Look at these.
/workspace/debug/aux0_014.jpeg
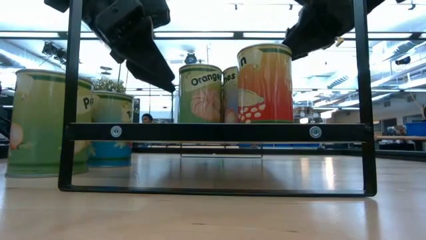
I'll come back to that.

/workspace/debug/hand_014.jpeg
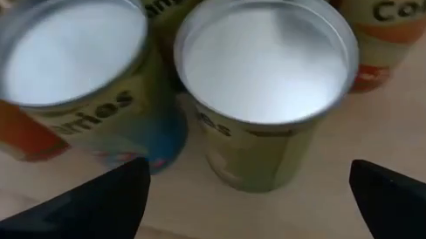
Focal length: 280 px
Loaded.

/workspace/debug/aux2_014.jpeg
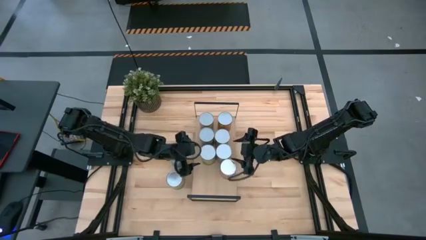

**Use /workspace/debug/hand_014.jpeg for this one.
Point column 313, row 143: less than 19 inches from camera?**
yes

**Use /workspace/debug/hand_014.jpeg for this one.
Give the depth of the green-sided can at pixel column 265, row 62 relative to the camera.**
4.1 inches

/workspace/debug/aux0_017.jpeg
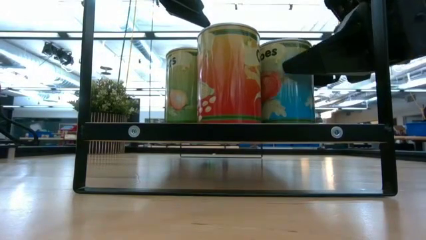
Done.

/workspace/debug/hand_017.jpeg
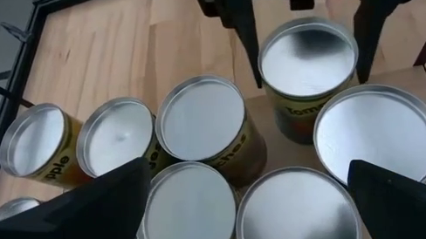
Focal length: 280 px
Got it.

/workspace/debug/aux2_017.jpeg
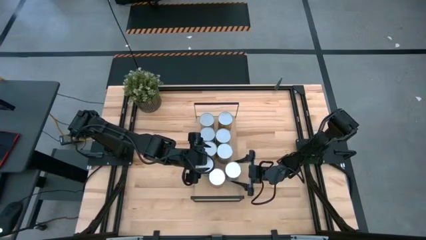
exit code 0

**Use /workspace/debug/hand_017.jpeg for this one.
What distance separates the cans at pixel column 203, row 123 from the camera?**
7.9 inches

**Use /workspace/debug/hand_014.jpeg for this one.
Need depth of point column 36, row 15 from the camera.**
4.8 inches

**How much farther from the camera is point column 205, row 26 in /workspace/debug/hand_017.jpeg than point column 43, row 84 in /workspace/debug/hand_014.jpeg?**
13.0 inches

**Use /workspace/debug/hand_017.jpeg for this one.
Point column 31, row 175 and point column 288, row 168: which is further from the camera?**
point column 31, row 175

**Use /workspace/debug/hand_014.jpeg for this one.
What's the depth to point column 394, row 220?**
3.2 inches

